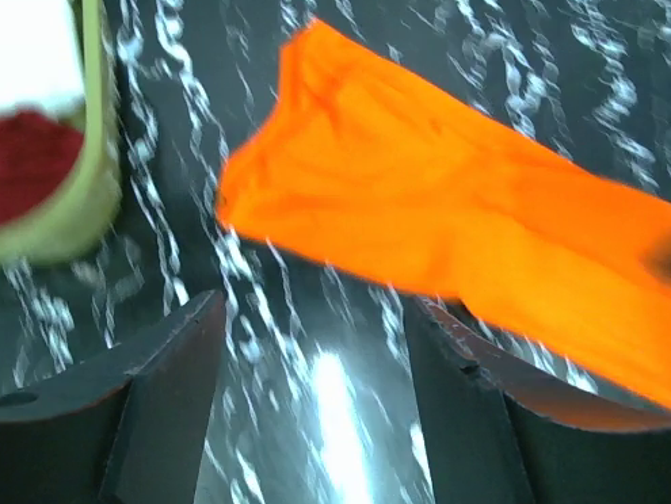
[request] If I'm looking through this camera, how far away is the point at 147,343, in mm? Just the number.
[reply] 104
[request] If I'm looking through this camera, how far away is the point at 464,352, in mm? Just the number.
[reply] 103
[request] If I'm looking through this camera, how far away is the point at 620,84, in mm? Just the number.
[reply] 577
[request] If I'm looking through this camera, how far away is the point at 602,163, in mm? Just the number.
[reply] 559
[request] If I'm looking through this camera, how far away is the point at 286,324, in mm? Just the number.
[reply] 473
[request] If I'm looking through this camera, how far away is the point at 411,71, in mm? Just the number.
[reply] 530
